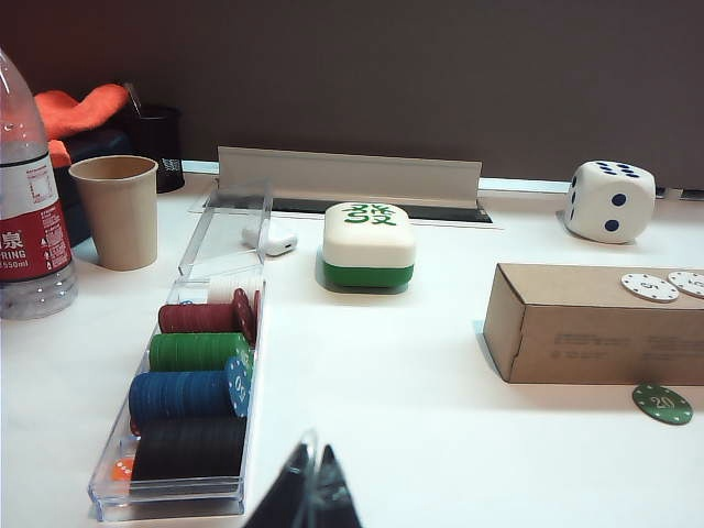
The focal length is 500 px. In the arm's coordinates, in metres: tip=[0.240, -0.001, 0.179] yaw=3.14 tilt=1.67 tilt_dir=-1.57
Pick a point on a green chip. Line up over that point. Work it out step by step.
Green chip: pixel (663, 403)
Spot straight below the gripper: below the image
Offset right in the image ≈ 0.227 m
Offset up in the image ≈ 0.218 m
Image right, in the arm's axes = (cos(yaw), sin(yaw)) = (cos(3.14), sin(3.14)) = (-1.000, 0.002)
Image up, in the arm's axes = (-sin(yaw), cos(yaw)) = (-0.002, -1.000)
Move = offset right · image right + offset up · image up = 0.227 · (-1.000, 0.002) + 0.218 · (-0.002, -1.000) = (-0.227, -0.218) m
Target = tip + move = (0.240, -0.001) + (-0.227, -0.218) = (0.013, -0.219) m
Length of the move = √((-0.227)² + (-0.218)²) = 0.315 m
Lined up before the move (within 0.02 m)? 0.315 ≥ 0.02, so no
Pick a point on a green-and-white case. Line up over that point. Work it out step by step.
Green-and-white case: pixel (367, 245)
Spot straight below the gripper: below the image
Offset right in the image ≈ 0.015 m
Offset up in the image ≈ 0.342 m
Image right, in the arm's axes = (cos(yaw), sin(yaw)) = (cos(3.14), sin(3.14)) = (-1.000, 0.002)
Image up, in the arm's axes = (-sin(yaw), cos(yaw)) = (-0.002, -1.000)
Move = offset right · image right + offset up · image up = 0.015 · (-1.000, 0.002) + 0.342 · (-0.002, -1.000) = (-0.016, -0.342) m
Target = tip + move = (0.240, -0.001) + (-0.016, -0.342) = (0.224, -0.343) m
Length of the move = √((-0.016)² + (-0.342)²) = 0.342 m
Lined up before the move (within 0.02 m)? 0.342 ≥ 0.02, so no
